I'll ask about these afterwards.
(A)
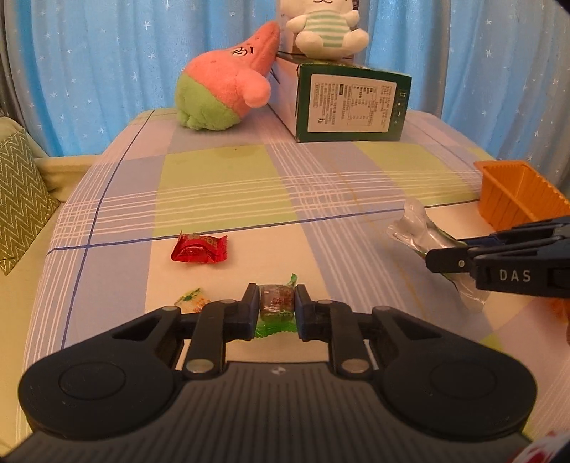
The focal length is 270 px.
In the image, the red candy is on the left.
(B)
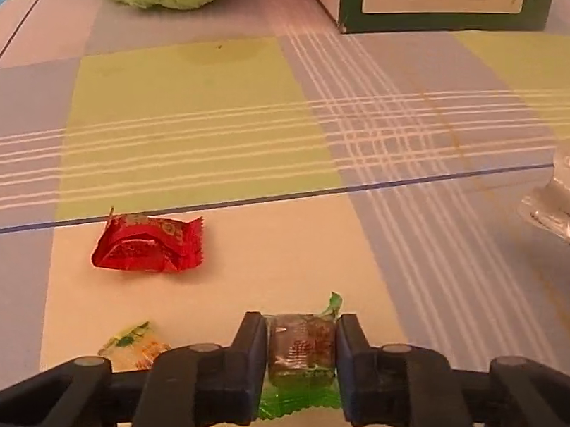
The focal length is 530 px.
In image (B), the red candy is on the left.
